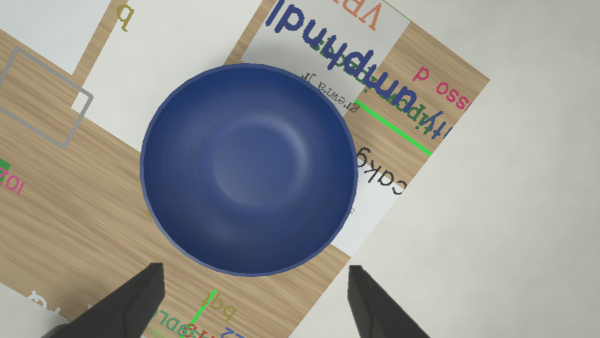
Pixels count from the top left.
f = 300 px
[request] Seen from my wrist camera, is the bowl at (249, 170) above or below my line, and how far? (Unit: millimetres) Number only. Positive means up.
[reply] 13
[request] How far forward is the bowl, measured from the fingertips along where the gripper points? (Unit: millimetres) Number only.
[reply] 144
[request] Compute the lateral displacement of the bowl from the center of the fingertips. (Unit: millimetres) Number only. Use signs: + is right.
[reply] -18
[request] Say whether the arm needs to shift left or right to align with the point at (455, 273).
[reply] right
[request] How far in front of the tool tip does the point at (455, 273) sit along the gripper's axis, ignoring sideways offset? (Unit: millimetres) Number only.
[reply] 145
